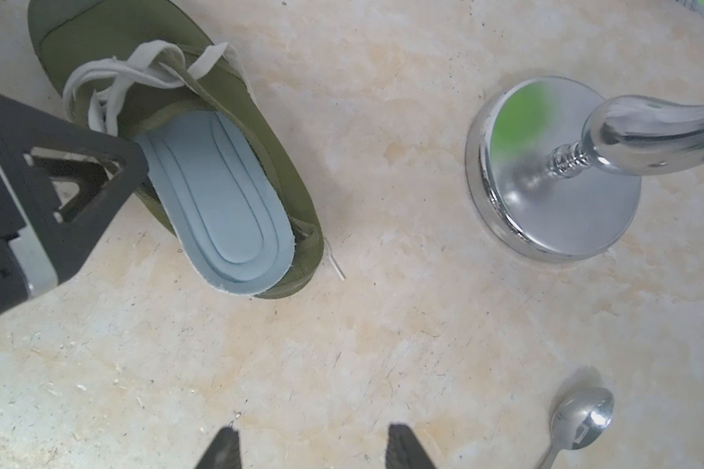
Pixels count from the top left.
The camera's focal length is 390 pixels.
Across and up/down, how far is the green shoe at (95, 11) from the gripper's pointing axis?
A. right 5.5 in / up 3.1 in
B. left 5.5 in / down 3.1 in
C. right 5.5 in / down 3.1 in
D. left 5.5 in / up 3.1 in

D

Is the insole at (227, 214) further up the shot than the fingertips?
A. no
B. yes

B

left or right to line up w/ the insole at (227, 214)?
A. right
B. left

B

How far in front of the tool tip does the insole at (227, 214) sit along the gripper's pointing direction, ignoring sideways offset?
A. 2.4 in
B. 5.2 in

B

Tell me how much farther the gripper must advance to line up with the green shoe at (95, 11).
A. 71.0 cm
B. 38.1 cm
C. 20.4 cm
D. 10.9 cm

C

